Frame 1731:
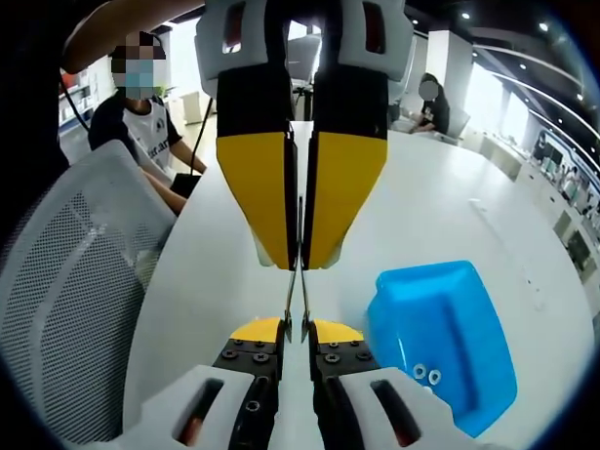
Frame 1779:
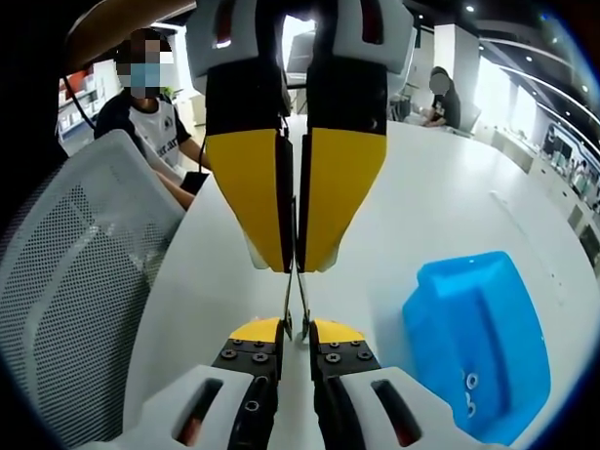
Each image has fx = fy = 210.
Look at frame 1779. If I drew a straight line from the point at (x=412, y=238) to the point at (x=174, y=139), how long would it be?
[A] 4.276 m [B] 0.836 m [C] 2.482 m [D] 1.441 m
B
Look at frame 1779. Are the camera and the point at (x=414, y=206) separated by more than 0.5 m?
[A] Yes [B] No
B
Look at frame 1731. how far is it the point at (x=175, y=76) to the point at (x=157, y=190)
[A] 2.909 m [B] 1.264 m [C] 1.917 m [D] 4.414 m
D
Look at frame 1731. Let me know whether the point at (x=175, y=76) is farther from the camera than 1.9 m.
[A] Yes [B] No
A
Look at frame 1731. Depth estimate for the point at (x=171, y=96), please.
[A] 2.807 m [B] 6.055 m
A
